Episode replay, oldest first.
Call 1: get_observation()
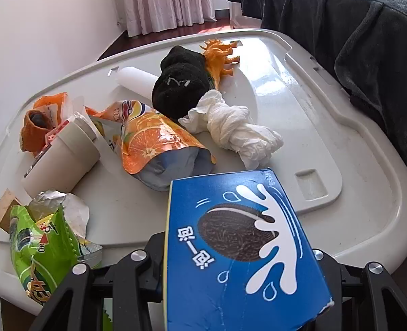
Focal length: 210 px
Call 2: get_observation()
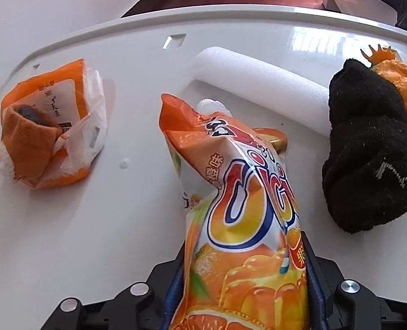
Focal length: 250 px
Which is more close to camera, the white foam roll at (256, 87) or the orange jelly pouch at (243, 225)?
The orange jelly pouch is in front.
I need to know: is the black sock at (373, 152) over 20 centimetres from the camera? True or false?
false
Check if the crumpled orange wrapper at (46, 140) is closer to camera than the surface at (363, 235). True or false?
false
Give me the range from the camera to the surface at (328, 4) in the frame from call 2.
91.8 centimetres or so.
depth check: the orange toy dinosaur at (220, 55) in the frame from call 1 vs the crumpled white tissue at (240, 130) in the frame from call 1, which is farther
The orange toy dinosaur is further.
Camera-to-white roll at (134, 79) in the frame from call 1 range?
Roughly 26.3 centimetres.
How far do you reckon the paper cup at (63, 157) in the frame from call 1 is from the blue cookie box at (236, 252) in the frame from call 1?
Estimated: 16.0 centimetres.
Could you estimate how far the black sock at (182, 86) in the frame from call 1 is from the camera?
The black sock at (182, 86) in the frame from call 1 sits about 17.9 centimetres away.
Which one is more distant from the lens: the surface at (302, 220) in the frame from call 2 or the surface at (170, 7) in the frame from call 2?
The surface at (170, 7) in the frame from call 2, it's more distant.
